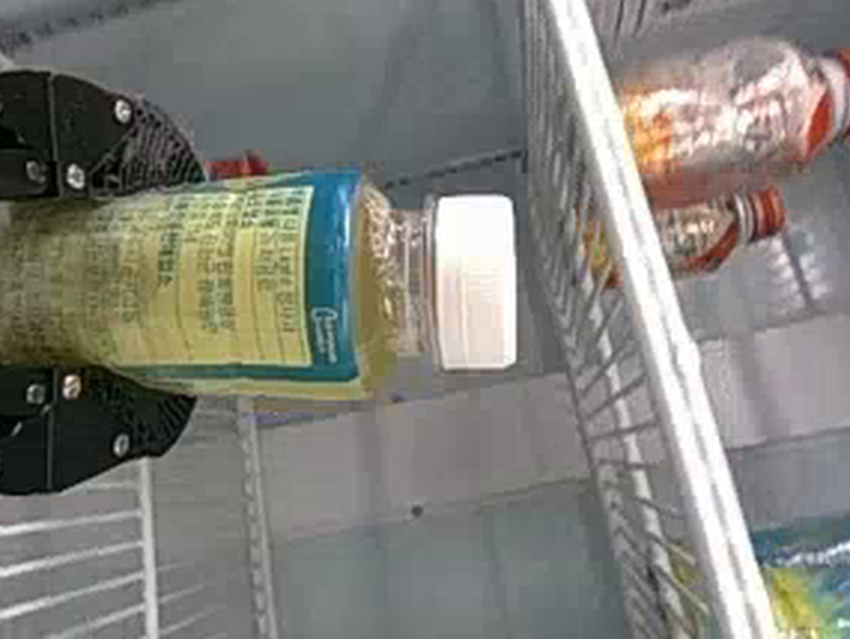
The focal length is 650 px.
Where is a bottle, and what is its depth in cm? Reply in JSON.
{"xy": [255, 288], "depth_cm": 13.8}
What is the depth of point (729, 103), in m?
0.269
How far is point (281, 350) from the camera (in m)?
0.141
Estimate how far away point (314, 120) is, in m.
0.466
